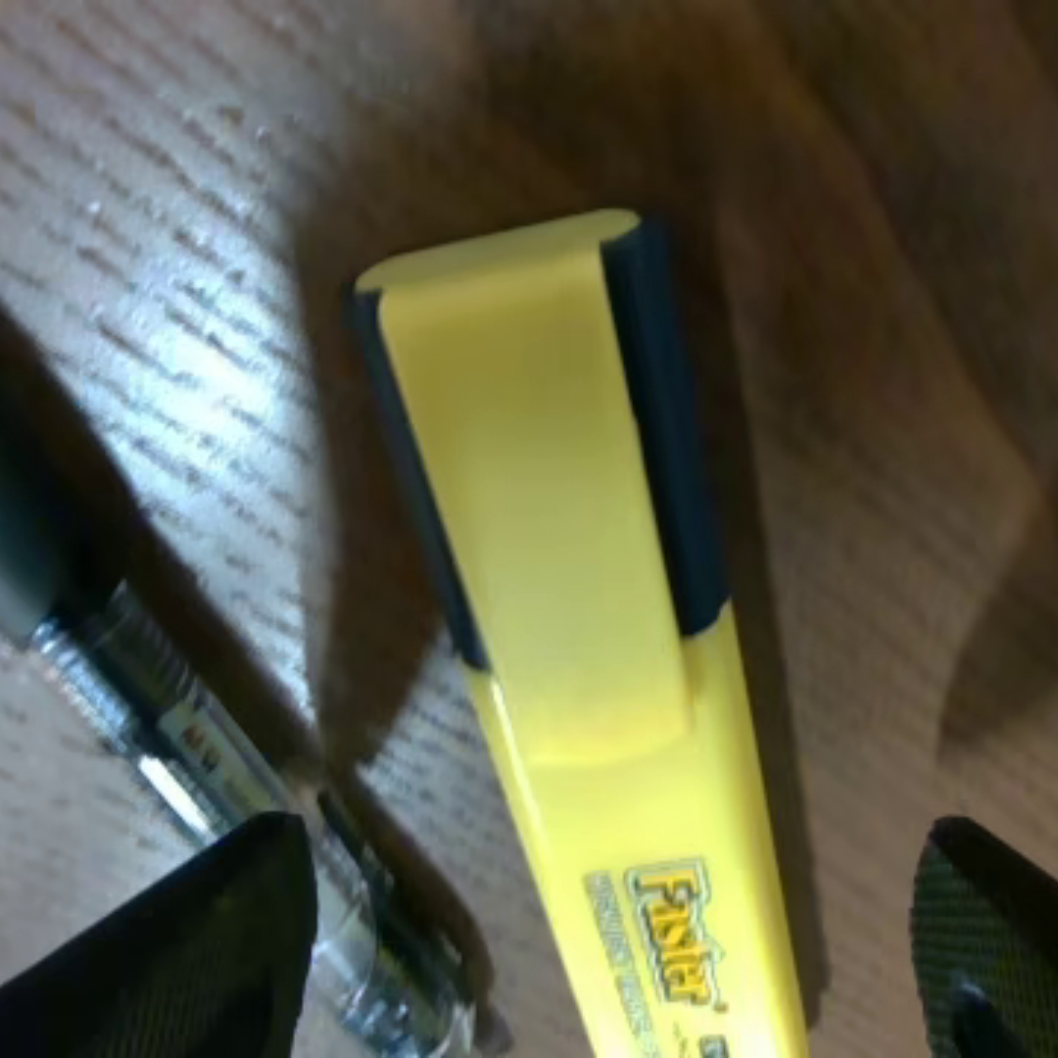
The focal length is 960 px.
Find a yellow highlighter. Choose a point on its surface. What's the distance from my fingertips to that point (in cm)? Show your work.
Where the fingertips would meet: at (597, 868), depth ≈ 9.5 cm
Yellow highlighter: at (518, 321), depth ≈ 6.5 cm
Forward = object depth − fingertip depth = 6.5 − 9.5 = -3.0 cm
Right of the fingertips ≈ -0.5 cm
Down from the fingertips ≈ -4.8 cm
Total distance = √(forward² + right² + down²) = √((-3.0)² + (-0.5)² + (-4.8)²) = 5.7 cm
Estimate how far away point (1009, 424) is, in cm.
8.5
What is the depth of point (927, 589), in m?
0.094
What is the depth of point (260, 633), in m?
0.094
